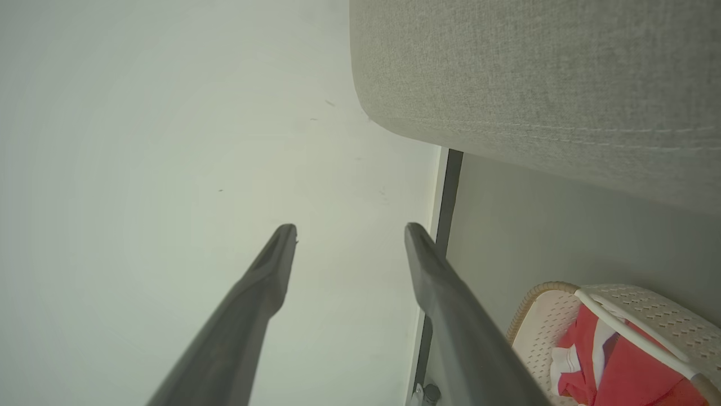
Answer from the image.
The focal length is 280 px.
| the point at (359,91) camera distance (meters) | 0.41 |
| the point at (75,389) camera distance (meters) | 0.71 |
| the clothing near (614,366) camera distance (meters) | 0.31 |
| the point at (624,284) camera distance (meters) | 0.36 |
| the point at (200,138) camera distance (meters) | 0.56 |
| the point at (170,212) camera distance (meters) | 0.60 |
| the point at (554,337) depth (meters) | 0.40 |
| the point at (492,198) depth estimate (meters) | 0.63 |
